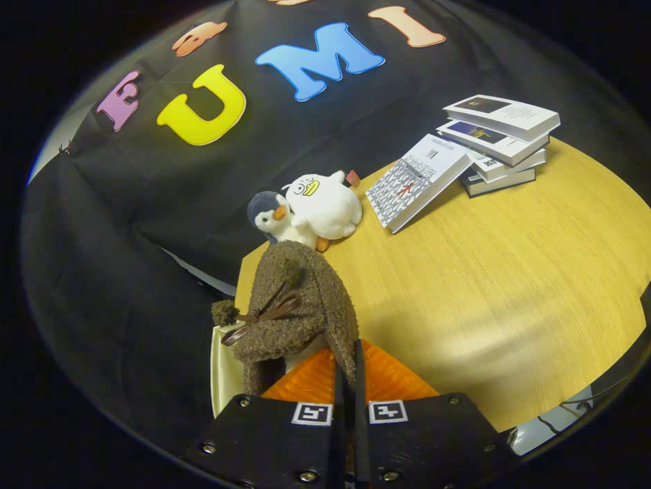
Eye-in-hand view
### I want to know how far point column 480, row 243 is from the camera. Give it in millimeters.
About 324 mm from the camera.

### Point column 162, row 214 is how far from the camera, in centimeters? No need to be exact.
The camera is 73 cm from point column 162, row 214.

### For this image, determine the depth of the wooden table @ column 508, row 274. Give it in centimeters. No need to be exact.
The depth is 26 cm.

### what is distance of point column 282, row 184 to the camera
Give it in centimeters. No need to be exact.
Depth: 78 cm.

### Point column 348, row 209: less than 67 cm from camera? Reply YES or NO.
YES.

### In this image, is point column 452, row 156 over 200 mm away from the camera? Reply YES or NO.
YES.

